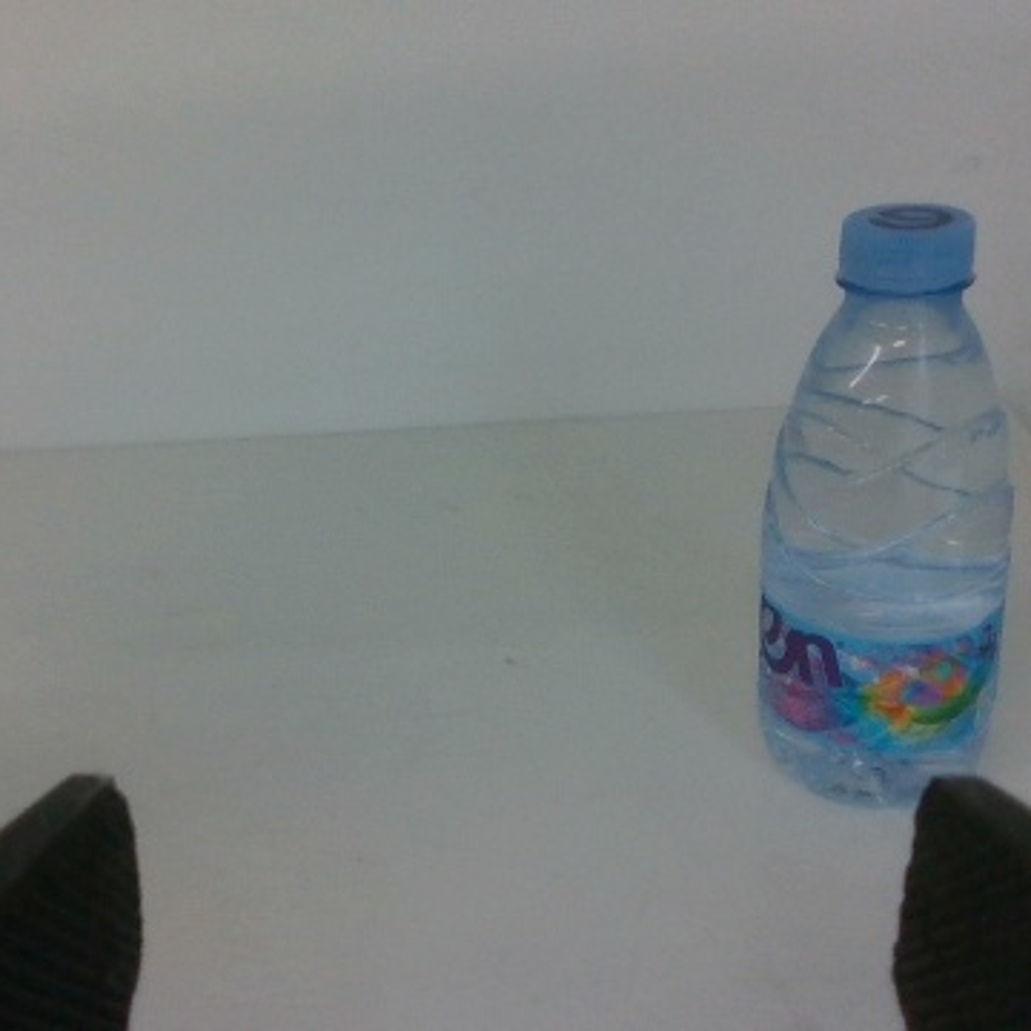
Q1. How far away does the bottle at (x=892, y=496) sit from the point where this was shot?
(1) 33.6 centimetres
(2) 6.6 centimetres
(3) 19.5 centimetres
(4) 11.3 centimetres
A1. (1)

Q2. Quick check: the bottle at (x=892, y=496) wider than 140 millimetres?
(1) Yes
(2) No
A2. (2)

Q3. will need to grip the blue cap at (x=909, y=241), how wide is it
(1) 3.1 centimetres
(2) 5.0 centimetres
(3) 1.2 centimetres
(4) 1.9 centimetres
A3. (1)

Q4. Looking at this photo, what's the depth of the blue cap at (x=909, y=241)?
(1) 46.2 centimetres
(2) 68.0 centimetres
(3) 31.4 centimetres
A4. (3)

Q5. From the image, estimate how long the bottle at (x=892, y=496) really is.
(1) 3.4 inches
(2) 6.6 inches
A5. (2)

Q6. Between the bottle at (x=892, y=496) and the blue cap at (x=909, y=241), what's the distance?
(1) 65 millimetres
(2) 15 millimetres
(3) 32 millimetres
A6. (1)

